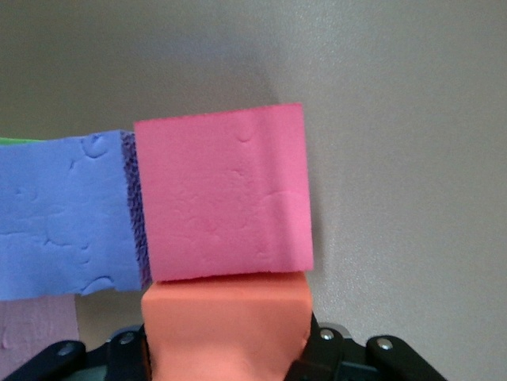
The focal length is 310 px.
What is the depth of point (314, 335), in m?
0.112
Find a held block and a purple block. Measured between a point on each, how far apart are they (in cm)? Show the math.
Held block: at (226, 329), depth ≈ 10.8 cm
Purple block: at (63, 213), depth ≈ 11.9 cm
Offset across the image ≈ 7.6 cm
Depth offset = 11.9 − 10.8 = 1.1 cm
Distance = √(offset across the image² + depth offset²) = √(7.6² + 1.1²) = 7.7 cm
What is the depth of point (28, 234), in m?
0.120
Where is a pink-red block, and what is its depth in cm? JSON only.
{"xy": [226, 194], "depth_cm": 10.9}
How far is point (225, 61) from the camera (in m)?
0.164
